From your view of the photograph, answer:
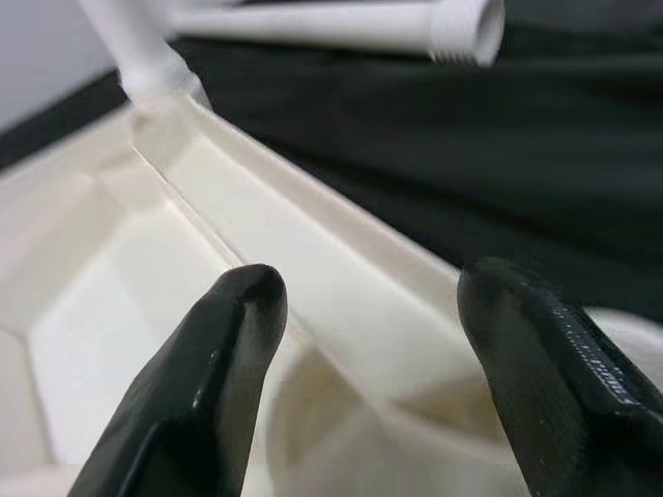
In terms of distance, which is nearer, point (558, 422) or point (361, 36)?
point (558, 422)

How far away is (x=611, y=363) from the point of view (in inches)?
2.40

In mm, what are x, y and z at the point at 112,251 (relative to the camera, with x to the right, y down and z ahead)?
(-144, 4, 264)

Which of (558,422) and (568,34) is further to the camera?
(568,34)

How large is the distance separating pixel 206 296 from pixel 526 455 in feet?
0.21

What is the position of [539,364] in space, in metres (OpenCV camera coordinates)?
(0.032, 0.019, 0.068)

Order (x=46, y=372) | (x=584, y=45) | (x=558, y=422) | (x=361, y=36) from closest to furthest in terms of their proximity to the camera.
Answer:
(x=558, y=422)
(x=46, y=372)
(x=584, y=45)
(x=361, y=36)

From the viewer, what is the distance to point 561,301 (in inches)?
2.87

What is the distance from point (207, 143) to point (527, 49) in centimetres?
23.3

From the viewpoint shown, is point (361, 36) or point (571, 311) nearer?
point (571, 311)

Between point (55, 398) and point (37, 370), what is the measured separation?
29mm

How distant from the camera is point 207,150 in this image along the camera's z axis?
300mm

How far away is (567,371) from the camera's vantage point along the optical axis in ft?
0.20

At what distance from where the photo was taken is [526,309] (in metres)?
0.07

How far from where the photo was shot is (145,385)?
0.203 ft

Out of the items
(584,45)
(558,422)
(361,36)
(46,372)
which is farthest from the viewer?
(361,36)

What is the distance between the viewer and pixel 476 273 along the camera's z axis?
93mm

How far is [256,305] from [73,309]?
0.671 feet

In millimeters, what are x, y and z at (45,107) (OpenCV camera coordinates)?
(-321, -150, 455)

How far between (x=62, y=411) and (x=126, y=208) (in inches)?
5.87

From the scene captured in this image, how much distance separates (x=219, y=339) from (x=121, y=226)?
0.25 metres

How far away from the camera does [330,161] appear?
0.26 meters

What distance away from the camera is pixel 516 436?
0.08 m
